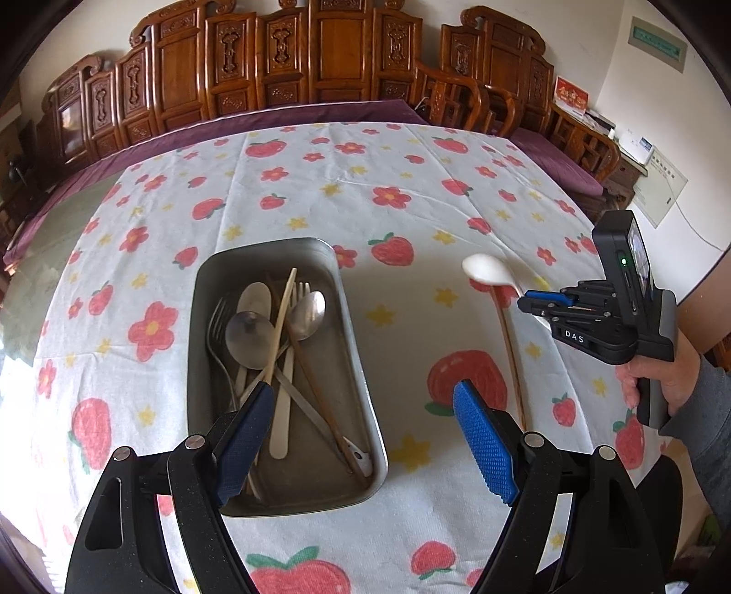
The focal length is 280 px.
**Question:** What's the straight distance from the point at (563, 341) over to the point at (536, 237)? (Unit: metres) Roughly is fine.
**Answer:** approx 0.23 m

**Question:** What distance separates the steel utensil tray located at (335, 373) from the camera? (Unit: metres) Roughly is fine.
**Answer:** Around 0.23 m.

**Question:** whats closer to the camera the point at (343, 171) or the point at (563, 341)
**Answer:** It's the point at (563, 341).

